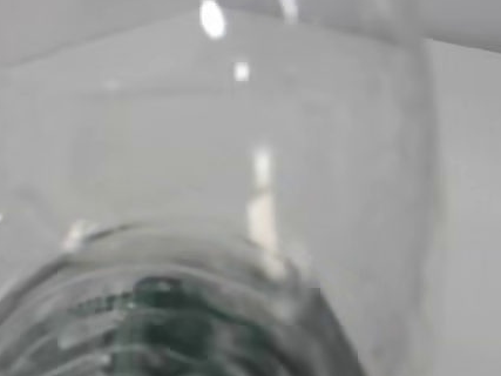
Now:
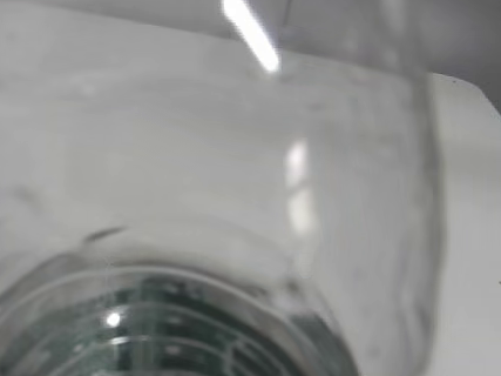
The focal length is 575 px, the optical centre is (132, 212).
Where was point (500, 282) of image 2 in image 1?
out of view
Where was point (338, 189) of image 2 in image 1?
out of view
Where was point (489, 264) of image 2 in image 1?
out of view
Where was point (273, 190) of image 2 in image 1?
out of view
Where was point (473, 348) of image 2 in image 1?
out of view
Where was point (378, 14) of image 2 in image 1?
out of view
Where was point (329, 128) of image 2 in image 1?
out of view
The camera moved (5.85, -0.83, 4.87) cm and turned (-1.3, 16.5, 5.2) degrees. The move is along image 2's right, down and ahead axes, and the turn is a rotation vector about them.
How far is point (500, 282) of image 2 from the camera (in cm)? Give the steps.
Same point in image 1: out of view, so can't triangulate
Depth ≈ 26.8 cm
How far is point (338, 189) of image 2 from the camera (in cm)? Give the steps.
Same point in image 1: out of view, so can't triangulate
Depth ≈ 32.6 cm
